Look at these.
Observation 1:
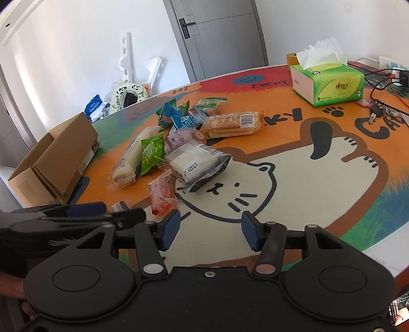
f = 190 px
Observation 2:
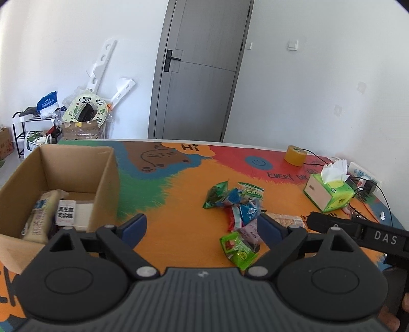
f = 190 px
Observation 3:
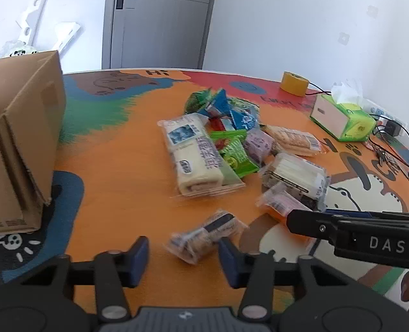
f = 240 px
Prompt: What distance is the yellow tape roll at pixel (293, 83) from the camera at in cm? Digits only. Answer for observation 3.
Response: 62.5

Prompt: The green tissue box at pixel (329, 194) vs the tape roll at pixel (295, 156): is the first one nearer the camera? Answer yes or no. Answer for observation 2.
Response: Yes

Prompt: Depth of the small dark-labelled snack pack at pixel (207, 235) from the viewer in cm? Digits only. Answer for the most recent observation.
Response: 15.8

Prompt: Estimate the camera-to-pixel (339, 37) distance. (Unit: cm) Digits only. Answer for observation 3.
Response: 82.7

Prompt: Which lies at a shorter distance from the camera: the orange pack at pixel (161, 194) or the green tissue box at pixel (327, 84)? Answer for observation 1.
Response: orange pack

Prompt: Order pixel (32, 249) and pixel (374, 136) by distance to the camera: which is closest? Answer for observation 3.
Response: pixel (32, 249)

